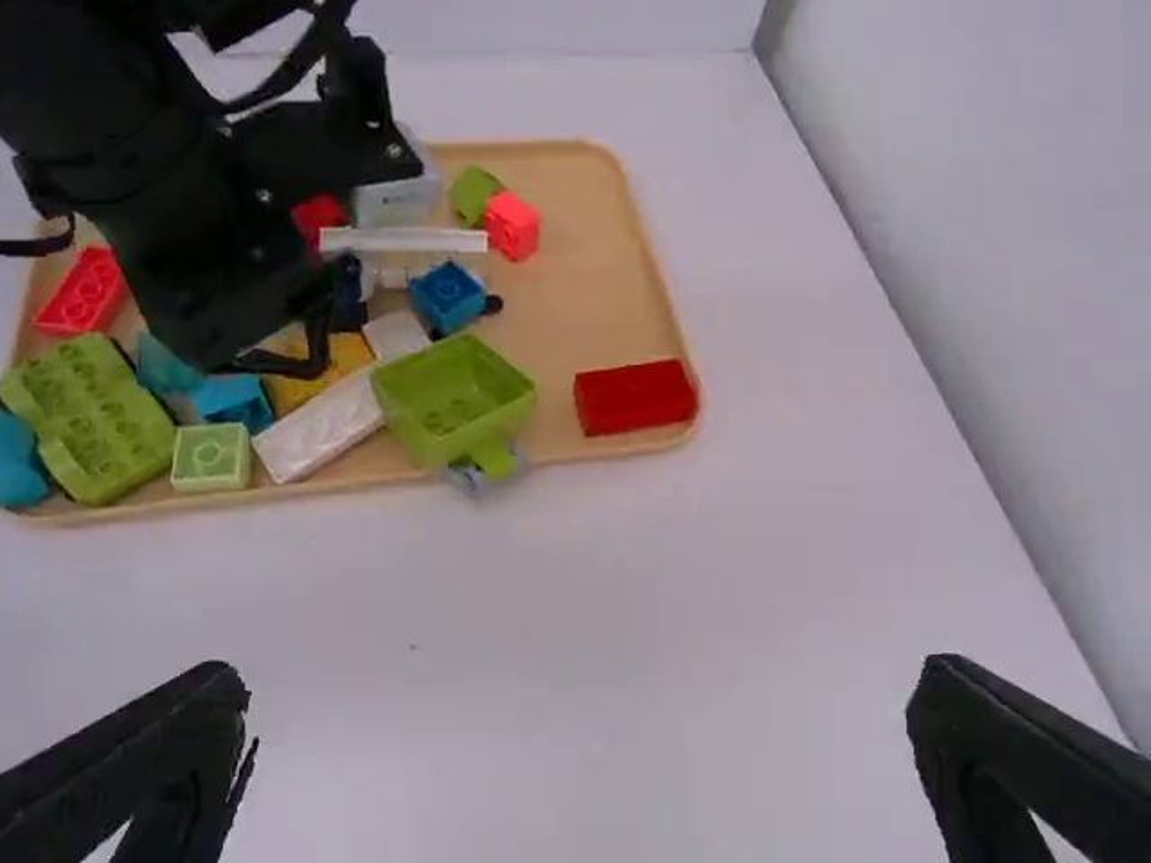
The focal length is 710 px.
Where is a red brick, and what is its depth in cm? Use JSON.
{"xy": [635, 398], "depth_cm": 39.8}
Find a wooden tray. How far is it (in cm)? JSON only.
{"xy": [632, 250], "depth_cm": 48.8}
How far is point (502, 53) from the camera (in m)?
0.599
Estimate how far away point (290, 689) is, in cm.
32.3
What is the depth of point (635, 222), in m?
0.498
